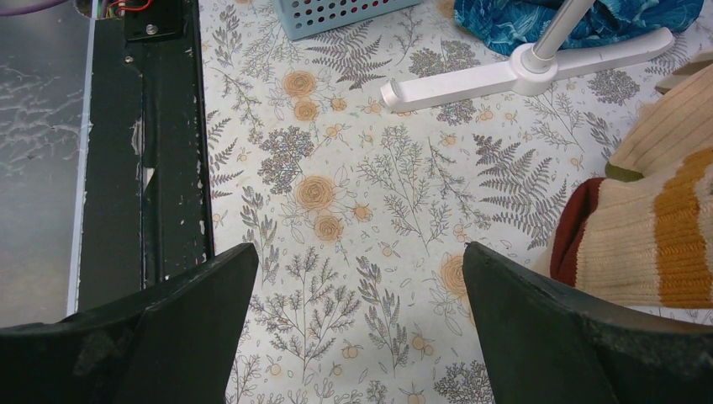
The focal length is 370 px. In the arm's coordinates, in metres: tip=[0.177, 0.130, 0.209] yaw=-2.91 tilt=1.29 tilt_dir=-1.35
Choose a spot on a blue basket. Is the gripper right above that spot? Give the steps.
Blue basket: at (310, 17)
Spot straight below the gripper: (357, 314)
Error right in the picture: about -0.057 m
Error up in the picture: about 0.344 m
Picture right, in the arm's axes = (cos(yaw), sin(yaw)) = (cos(-2.91), sin(-2.91)) = (-0.973, -0.230)
Picture up, in the arm's axes = (-sin(yaw), cos(yaw)) = (0.230, -0.973)
Move = error right * picture right + error up * picture up = -0.057 * (-0.973, -0.230) + 0.344 * (0.230, -0.973) = (0.135, -0.322) m
Goal = tip + move = (0.177, 0.130) + (0.135, -0.322) = (0.312, -0.192) m
Distance to move = sqrt(0.135^2 + (-0.322)^2) = 0.349 m
Lined up (within 0.02 m)? 0.349 >= 0.02, so no
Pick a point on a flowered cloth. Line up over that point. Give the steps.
Flowered cloth: at (509, 23)
Spot straight below the gripper: (357, 314)
Error right in the picture: about 0.194 m
Error up in the picture: about 0.357 m
Picture right, in the arm's axes = (cos(yaw), sin(yaw)) = (cos(-2.91), sin(-2.91)) = (-0.973, -0.230)
Picture up, in the arm's axes = (-sin(yaw), cos(yaw)) = (0.230, -0.973)
Move = error right * picture right + error up * picture up = 0.194 * (-0.973, -0.230) + 0.357 * (0.230, -0.973) = (-0.107, -0.392) m
Goal = tip + move = (0.177, 0.130) + (-0.107, -0.392) = (0.070, -0.262) m
Distance to move = sqrt((-0.107)^2 + (-0.392)^2) = 0.406 m
Lined up before the move (within 0.02 m)? 0.406 >= 0.02, so no
